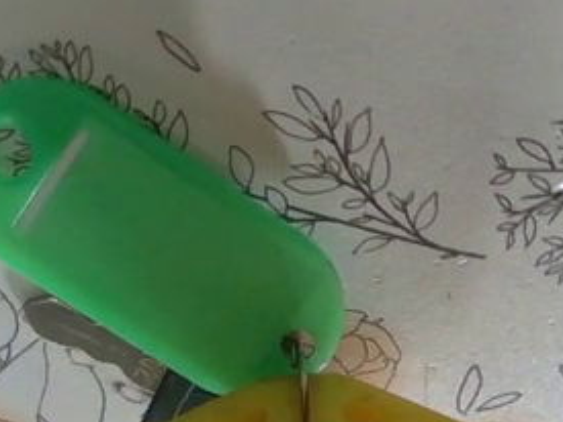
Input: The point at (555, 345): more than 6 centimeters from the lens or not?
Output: Yep
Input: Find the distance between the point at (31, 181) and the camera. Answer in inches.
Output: 3.4 inches
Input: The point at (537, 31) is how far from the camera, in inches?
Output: 3.2 inches
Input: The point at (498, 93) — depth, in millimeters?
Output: 85 millimeters
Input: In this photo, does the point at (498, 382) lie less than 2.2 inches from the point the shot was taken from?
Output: Nope
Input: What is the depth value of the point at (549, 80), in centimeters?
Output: 8.4 centimeters
